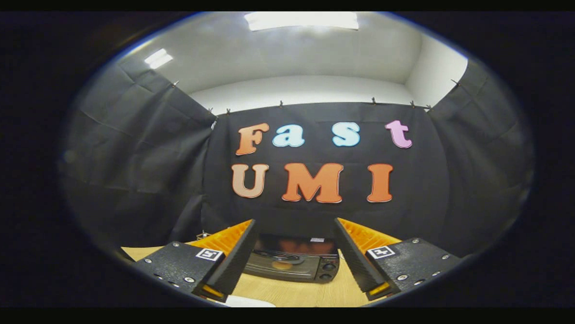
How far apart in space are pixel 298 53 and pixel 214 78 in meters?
1.590

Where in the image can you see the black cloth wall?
[136,159]

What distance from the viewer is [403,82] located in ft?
7.052

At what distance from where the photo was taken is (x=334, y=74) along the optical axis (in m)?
2.365

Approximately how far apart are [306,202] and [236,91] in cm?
254.9

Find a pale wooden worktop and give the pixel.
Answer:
[300,292]

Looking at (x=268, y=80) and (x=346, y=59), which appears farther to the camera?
(x=268, y=80)

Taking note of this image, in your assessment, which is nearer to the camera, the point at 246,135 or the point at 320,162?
the point at 320,162

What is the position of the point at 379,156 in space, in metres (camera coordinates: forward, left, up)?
(0.927, -0.610, 0.043)

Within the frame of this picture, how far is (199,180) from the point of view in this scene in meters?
1.082

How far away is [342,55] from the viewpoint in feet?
6.150

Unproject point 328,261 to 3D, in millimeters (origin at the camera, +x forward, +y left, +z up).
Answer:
(352, -112, -324)

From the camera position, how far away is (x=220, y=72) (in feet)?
7.245

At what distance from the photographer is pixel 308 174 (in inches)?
38.45

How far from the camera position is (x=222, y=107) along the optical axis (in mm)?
2368

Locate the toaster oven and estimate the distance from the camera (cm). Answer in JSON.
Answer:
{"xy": [292, 260], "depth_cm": 37.7}

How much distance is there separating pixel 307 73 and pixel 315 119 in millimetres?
1907

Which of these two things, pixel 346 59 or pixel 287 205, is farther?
pixel 346 59

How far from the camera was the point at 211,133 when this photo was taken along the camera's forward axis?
4.108ft

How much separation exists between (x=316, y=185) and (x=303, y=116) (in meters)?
0.609
